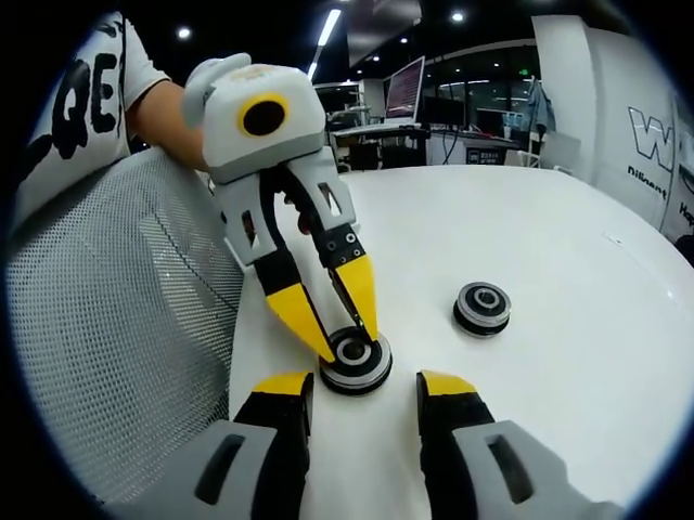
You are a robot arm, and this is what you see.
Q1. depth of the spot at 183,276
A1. 163mm

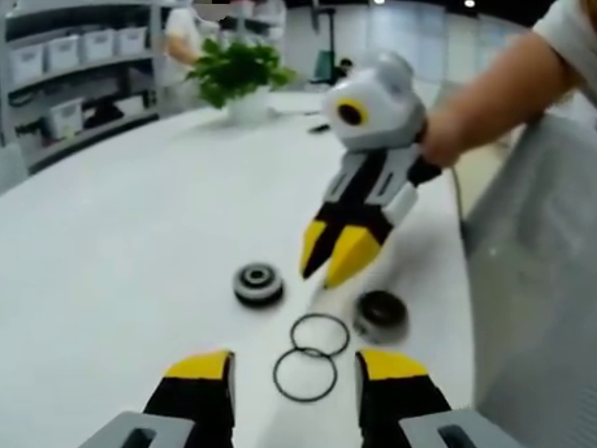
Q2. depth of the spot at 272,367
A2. 172mm

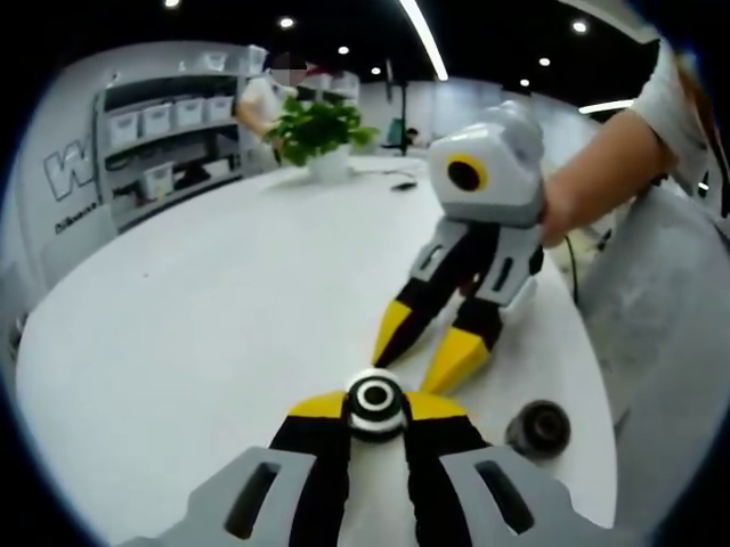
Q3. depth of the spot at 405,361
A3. 166mm

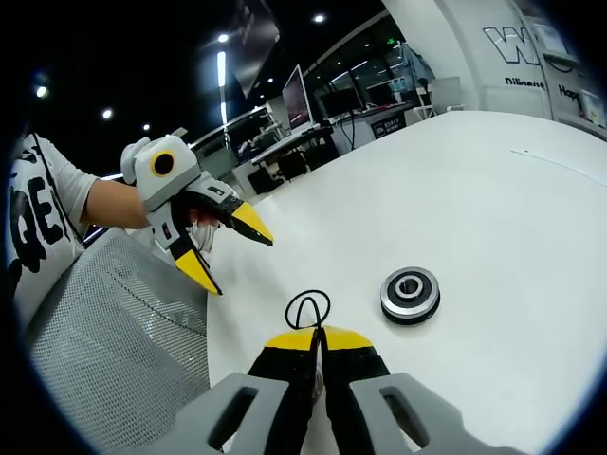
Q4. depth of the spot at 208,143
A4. 3722mm

